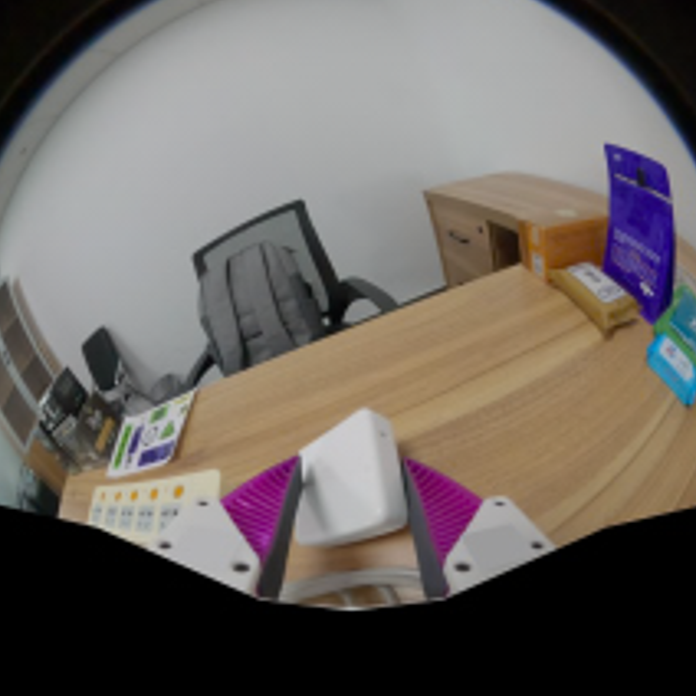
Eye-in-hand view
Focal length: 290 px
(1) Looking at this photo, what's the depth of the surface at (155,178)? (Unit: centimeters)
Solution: 96.6 centimeters
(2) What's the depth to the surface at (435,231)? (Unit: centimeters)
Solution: 101.6 centimeters
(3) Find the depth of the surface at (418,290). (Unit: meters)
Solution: 1.586 meters
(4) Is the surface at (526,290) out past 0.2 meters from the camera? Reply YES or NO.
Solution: YES
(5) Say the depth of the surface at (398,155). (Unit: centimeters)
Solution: 116.4 centimeters
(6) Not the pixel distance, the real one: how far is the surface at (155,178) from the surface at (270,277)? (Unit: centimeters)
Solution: 100.7 centimeters
